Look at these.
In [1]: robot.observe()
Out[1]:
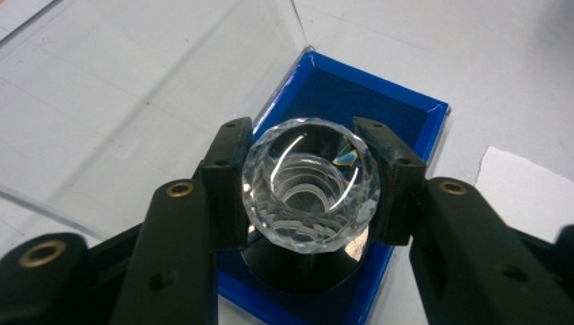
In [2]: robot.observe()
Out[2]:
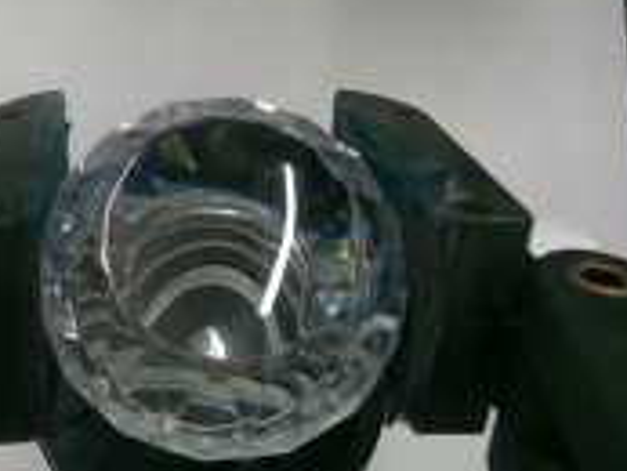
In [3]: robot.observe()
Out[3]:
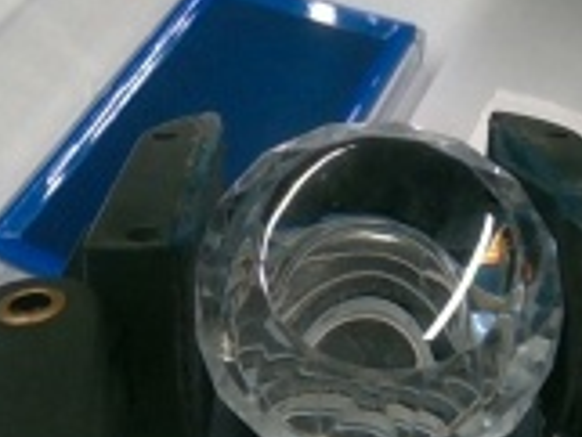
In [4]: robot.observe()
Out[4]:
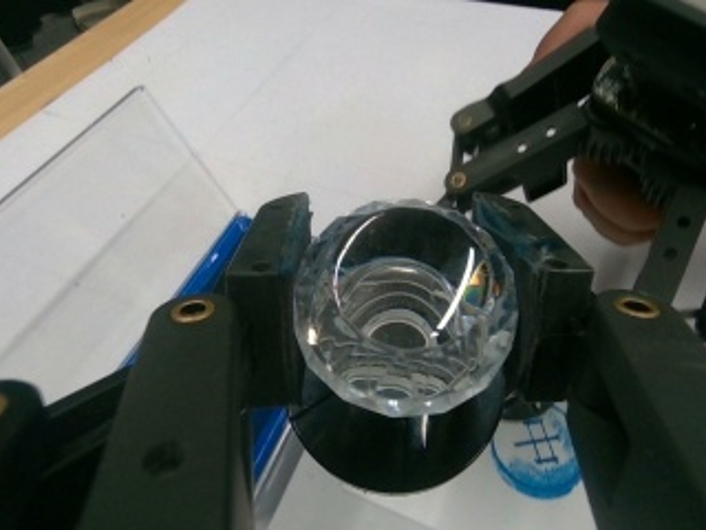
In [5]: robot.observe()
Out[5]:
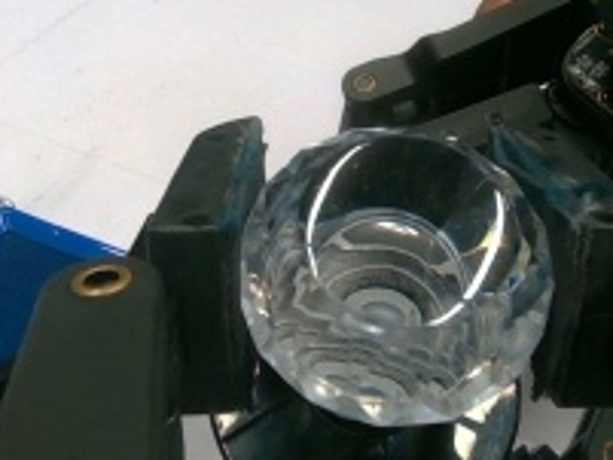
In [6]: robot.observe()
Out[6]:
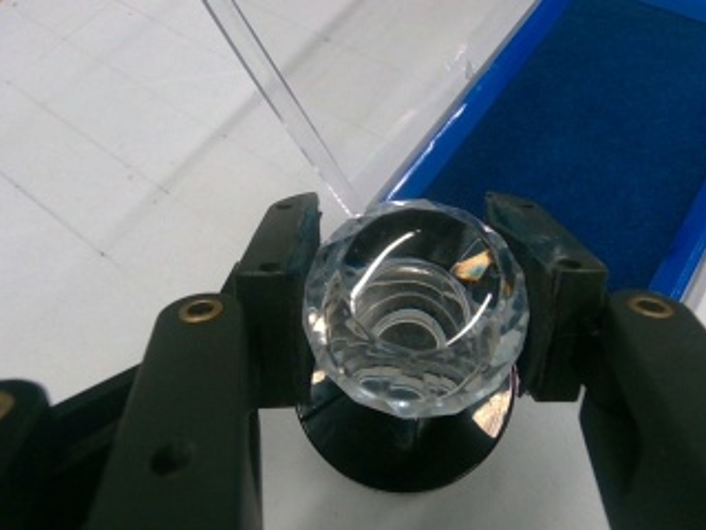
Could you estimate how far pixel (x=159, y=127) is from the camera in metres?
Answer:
0.19
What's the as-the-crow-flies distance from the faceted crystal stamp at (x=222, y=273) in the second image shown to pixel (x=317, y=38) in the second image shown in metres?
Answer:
0.15
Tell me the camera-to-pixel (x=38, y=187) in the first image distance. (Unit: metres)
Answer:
0.15
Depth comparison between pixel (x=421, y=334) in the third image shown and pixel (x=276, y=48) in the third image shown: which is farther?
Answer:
pixel (x=276, y=48) in the third image shown
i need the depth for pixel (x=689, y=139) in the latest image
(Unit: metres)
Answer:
0.14
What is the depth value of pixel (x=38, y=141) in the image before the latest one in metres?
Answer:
0.29
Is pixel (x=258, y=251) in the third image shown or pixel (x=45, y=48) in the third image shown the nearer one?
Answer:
pixel (x=258, y=251) in the third image shown
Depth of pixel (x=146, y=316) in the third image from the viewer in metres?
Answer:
0.08
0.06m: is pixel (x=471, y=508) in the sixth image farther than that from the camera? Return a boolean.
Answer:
true
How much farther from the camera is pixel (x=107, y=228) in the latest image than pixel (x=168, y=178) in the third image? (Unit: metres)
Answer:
0.08
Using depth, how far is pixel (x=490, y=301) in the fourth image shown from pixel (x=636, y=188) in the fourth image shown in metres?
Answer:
0.13
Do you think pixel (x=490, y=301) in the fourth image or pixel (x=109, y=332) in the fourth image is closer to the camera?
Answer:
pixel (x=490, y=301) in the fourth image
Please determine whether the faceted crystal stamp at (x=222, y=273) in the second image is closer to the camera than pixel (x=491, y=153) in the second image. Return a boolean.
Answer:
true
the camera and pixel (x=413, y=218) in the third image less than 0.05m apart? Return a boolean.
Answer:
false
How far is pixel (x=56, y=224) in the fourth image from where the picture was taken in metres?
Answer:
0.21
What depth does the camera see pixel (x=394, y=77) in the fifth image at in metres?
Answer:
0.15
